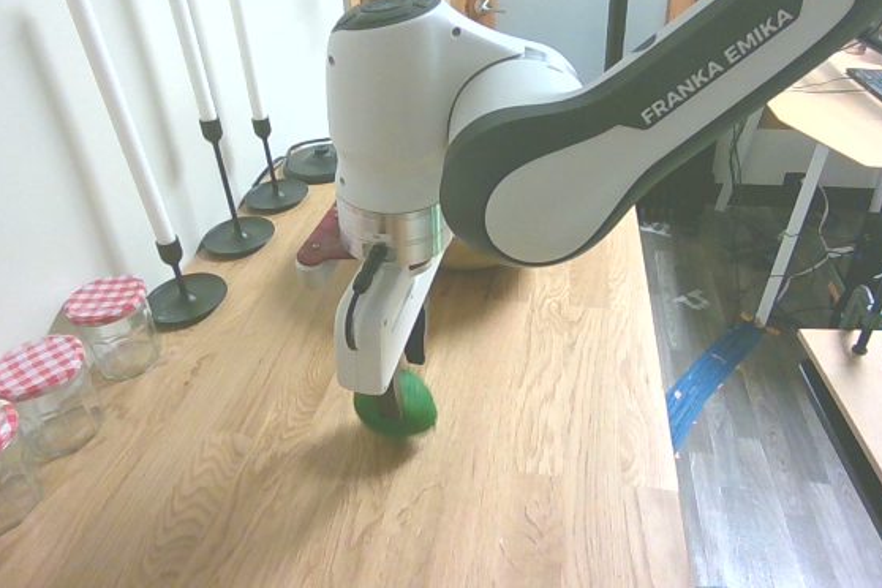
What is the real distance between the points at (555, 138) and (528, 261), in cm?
7.1
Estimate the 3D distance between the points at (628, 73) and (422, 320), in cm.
32.5
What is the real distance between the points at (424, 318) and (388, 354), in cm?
13.7
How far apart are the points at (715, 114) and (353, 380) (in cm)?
28.6
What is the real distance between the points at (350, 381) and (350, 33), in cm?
23.5
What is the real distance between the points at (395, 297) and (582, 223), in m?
0.161
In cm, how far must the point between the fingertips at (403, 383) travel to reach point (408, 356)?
2.7
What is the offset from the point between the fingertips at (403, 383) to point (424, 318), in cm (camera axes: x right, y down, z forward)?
1.9, -6.1, -0.7
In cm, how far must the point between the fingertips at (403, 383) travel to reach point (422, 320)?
6.4
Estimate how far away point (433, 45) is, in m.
0.377
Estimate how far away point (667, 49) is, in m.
0.299
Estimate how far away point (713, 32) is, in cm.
29.3
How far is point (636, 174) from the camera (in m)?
0.321
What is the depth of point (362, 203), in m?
0.426
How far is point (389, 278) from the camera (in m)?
0.441
